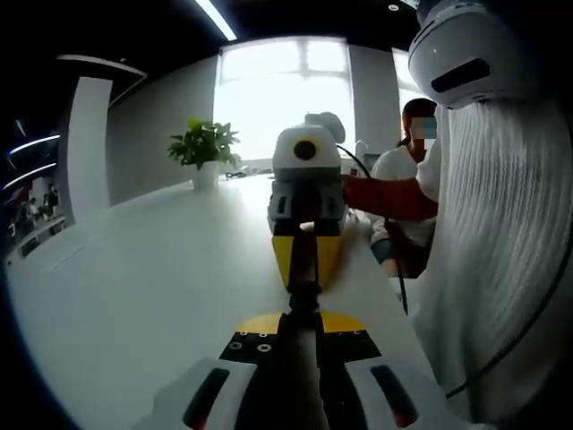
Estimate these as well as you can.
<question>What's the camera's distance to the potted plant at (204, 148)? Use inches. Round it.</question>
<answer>Maybe 29 inches.</answer>
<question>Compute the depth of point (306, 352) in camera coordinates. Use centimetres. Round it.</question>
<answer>Estimated at 10 centimetres.</answer>
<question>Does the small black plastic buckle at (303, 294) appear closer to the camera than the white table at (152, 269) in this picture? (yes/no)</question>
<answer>Yes.</answer>
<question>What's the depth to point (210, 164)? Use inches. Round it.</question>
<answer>Roughly 31 inches.</answer>
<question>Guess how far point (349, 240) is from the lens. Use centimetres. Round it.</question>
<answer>Roughly 26 centimetres.</answer>
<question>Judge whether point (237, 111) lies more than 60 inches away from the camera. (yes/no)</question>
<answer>Yes.</answer>
